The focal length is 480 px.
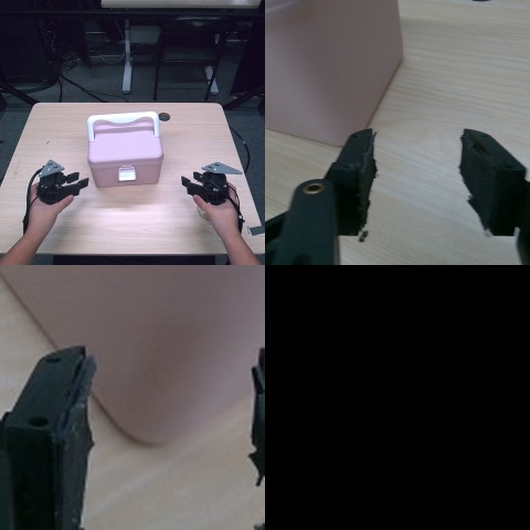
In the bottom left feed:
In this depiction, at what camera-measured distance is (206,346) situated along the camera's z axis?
0.470 ft

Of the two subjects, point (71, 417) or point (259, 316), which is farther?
point (259, 316)

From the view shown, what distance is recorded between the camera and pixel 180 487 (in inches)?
7.33

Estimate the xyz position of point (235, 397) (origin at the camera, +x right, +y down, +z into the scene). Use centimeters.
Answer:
(4.3, 0.0, 20.0)

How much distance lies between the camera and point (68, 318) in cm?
18.5

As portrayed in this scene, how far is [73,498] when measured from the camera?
8.5 centimetres

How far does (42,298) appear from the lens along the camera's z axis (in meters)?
0.195

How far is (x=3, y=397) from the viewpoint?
191 millimetres

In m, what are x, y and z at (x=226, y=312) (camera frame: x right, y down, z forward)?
(0.026, -0.024, 0.131)

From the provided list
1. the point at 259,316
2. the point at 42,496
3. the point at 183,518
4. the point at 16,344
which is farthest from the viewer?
the point at 16,344

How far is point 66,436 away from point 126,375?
94 millimetres

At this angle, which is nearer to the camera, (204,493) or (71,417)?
(71,417)

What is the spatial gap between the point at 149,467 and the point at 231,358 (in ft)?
0.196

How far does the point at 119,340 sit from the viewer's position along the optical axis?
0.163 m

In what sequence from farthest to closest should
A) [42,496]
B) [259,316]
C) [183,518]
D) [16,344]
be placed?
1. [16,344]
2. [183,518]
3. [259,316]
4. [42,496]

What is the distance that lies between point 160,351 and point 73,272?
0.151 ft

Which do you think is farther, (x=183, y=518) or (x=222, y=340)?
(x=183, y=518)

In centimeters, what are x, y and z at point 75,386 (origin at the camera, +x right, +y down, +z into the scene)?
(-1.1, -0.2, 9.1)

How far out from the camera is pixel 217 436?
0.664 feet

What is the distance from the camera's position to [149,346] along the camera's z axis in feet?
0.497

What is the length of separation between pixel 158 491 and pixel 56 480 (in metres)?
0.111

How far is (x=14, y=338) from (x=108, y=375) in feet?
0.177

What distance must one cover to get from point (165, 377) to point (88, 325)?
0.037 metres
